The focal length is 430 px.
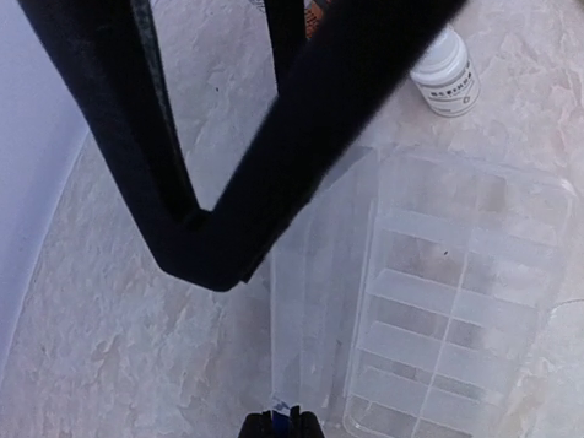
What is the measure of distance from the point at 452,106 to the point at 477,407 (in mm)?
154

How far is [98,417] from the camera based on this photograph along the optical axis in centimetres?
32.1

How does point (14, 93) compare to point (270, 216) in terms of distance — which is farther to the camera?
point (14, 93)

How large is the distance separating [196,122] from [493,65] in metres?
0.240

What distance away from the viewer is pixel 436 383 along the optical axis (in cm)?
19.2

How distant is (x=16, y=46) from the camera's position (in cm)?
41.2

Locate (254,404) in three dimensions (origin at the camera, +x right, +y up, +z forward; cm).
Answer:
(-2.2, -11.2, 24.5)

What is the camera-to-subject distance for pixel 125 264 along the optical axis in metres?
0.356

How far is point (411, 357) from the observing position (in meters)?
0.202

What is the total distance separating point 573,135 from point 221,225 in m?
0.200

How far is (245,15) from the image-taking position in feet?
1.212

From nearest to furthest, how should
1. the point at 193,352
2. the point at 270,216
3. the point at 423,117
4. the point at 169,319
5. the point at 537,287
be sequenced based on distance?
the point at 270,216
the point at 537,287
the point at 423,117
the point at 193,352
the point at 169,319

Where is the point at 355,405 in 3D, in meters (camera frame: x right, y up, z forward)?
(0.033, -0.097, 0.210)

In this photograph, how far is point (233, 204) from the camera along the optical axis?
0.213 feet

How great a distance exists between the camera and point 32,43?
427 mm

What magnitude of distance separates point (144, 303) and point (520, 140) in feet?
0.948

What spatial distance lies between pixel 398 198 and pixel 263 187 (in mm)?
181

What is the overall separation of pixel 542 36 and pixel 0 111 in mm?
535

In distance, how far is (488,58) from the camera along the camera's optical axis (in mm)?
225

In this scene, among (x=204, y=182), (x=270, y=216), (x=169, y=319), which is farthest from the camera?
(x=204, y=182)

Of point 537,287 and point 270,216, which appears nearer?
point 270,216

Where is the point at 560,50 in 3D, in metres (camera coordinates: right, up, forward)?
(0.152, 0.094, 0.200)

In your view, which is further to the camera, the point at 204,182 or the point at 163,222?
the point at 204,182
